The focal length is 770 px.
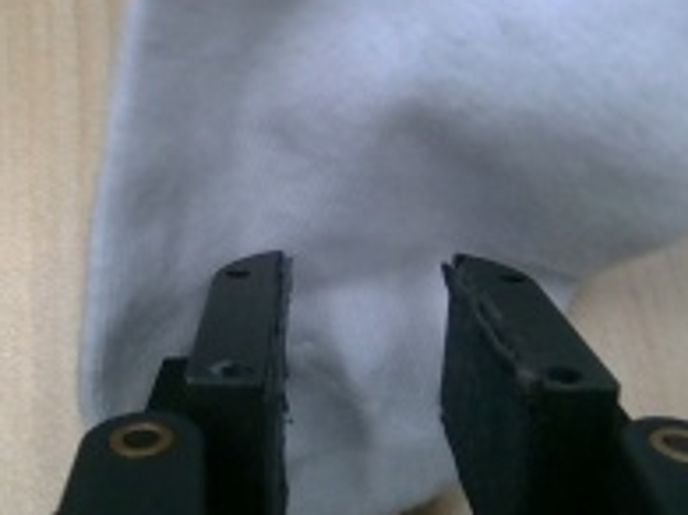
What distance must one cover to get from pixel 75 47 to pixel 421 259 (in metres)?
0.07

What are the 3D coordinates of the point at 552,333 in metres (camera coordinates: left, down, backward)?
(-0.020, 0.007, -0.075)

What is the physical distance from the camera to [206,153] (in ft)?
0.34

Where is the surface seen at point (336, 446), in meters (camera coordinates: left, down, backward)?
(0.001, 0.024, -0.096)

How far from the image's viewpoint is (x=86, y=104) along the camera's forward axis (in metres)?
0.13

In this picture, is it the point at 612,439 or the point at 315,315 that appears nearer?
the point at 612,439

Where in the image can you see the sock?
[463, 68]

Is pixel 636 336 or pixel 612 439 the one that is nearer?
pixel 612 439

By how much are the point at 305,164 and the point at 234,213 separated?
0.01 meters

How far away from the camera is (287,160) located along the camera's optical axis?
0.10 meters

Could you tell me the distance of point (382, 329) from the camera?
0.10 meters

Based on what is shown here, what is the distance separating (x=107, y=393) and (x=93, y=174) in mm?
39

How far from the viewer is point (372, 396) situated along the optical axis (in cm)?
9.8

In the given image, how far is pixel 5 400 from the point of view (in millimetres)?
108

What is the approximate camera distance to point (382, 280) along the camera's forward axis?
0.335ft

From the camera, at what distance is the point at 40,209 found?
120mm
